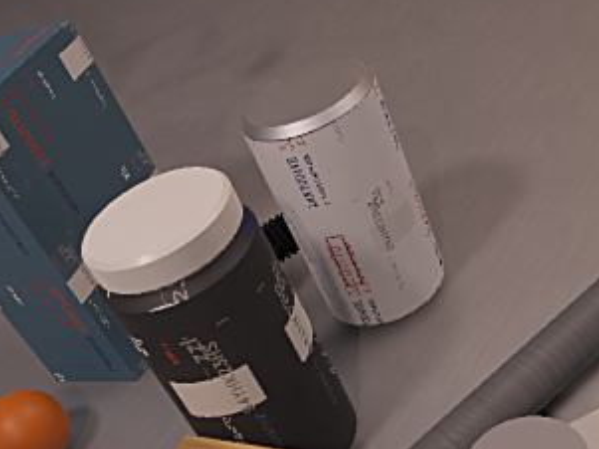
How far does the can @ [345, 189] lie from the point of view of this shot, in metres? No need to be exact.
Close to 0.40 m.
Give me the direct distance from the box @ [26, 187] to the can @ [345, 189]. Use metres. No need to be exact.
About 0.16 m, straight-line.
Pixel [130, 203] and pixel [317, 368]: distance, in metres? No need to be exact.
The distance is about 0.10 m.
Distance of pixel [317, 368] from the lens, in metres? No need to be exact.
I'd estimate 0.36 m.
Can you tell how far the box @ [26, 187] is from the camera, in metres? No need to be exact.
Estimated at 0.44 m.
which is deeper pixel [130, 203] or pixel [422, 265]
The more distant is pixel [422, 265].
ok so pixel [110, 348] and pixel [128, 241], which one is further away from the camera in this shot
It would be pixel [110, 348].
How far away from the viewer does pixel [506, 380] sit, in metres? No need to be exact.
It's roughly 0.35 m from the lens.
